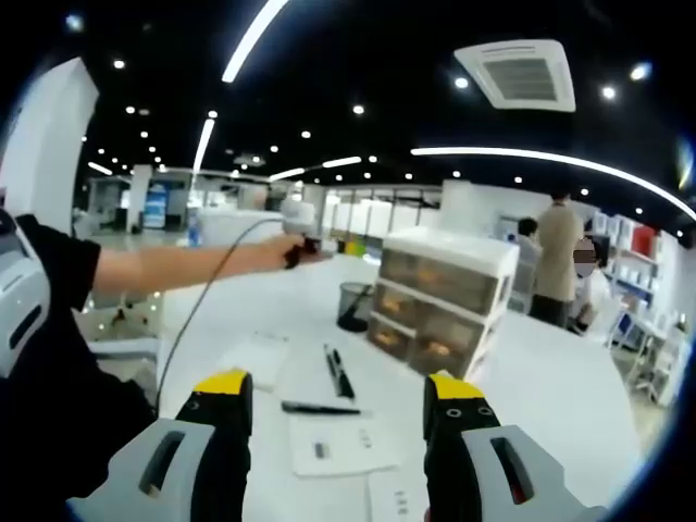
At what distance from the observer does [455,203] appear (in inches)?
179.99

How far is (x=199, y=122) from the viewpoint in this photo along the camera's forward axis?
296.4cm

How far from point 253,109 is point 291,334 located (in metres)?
3.76

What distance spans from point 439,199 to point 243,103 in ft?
14.43

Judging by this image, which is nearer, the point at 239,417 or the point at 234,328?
the point at 239,417

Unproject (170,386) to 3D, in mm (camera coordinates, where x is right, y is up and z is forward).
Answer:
(-238, -162, 222)

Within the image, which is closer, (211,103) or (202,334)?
(202,334)

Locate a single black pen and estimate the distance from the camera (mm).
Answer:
(321, 409), 257 mm

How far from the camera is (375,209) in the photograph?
497.1cm

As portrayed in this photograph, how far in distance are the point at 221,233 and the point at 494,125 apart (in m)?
3.38

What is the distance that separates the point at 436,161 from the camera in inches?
160.62

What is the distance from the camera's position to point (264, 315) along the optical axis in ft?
1.69

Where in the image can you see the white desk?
(555, 381)

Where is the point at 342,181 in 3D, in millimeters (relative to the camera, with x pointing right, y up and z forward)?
(-9, 1968, 4874)

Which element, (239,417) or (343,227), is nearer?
(239,417)

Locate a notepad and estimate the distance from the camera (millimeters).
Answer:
[256,359], 341 millimeters

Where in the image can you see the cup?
(357, 303)

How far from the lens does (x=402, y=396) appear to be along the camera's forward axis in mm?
303

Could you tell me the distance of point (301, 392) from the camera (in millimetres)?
291

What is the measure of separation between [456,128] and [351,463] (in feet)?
12.22

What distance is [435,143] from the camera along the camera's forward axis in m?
3.25
